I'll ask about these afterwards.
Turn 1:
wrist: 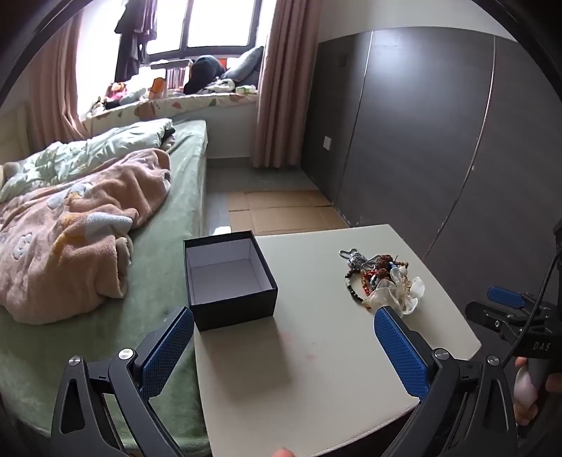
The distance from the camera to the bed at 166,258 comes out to 13 inches.
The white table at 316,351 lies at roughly 10 inches from the camera.
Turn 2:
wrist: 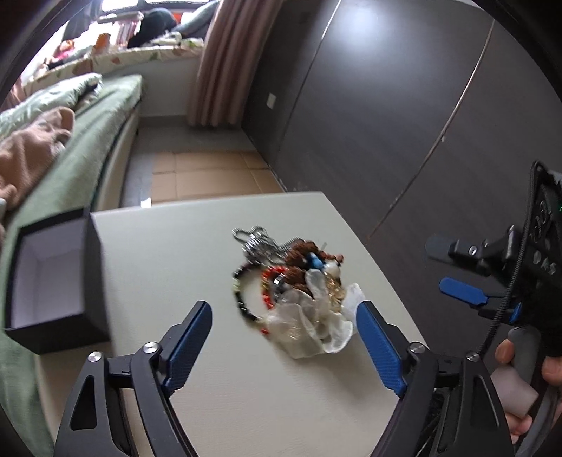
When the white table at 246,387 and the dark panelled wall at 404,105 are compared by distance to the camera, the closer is the white table.
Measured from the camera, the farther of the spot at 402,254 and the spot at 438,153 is the spot at 402,254.
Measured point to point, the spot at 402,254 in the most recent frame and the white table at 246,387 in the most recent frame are 24 inches apart.
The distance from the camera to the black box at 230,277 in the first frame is 13 inches.
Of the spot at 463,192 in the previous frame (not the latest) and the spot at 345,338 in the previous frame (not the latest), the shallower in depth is the spot at 345,338 in the previous frame (not the latest).
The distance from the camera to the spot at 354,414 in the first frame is 7 inches.
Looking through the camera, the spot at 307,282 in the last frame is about 7 inches away.
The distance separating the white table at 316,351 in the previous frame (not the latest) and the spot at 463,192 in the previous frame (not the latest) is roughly 28 inches.
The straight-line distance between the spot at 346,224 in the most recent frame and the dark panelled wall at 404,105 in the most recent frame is 20 inches.
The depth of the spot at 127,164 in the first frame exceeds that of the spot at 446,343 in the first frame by 6 inches.
